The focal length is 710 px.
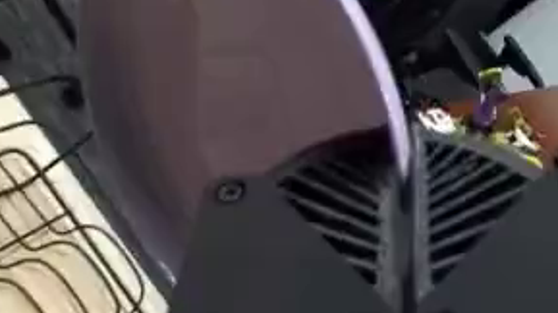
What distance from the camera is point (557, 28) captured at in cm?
292.6

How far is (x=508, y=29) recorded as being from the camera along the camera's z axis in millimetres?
3045

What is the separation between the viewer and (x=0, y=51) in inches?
19.26

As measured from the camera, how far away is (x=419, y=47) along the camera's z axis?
2.131 metres

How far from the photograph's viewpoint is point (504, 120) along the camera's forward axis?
5.393 ft

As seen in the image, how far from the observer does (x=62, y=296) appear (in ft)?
1.915

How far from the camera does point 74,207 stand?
0.631 meters

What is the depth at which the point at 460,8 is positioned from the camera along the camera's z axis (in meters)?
2.059
